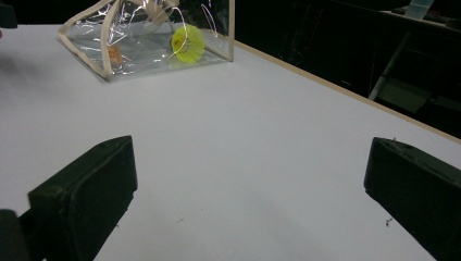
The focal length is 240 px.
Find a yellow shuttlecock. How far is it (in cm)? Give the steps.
Position in the image: (187, 40)
Edges: (180, 28), (196, 60)
Span in the image = sqrt((196 - 180)^2 + (60 - 28)^2) = 36 px
True span ≈ 6.9 cm
Depth = focal length * true span / span in the image = 240 * 6.9 / 36 = 46.0 cm
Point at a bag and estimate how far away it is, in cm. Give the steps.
Position in the image: (129, 36)
Edges: (61, 39), (233, 39)
Span in the image = 233 - 61 = 172 px
True span ≈ 30.8 cm
Depth = focal length * true span / span in the image = 240 * 30.8 / 172 = 43.0 cm
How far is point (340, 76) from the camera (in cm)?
174.0
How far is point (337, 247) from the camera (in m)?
0.181
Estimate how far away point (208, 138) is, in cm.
26.5
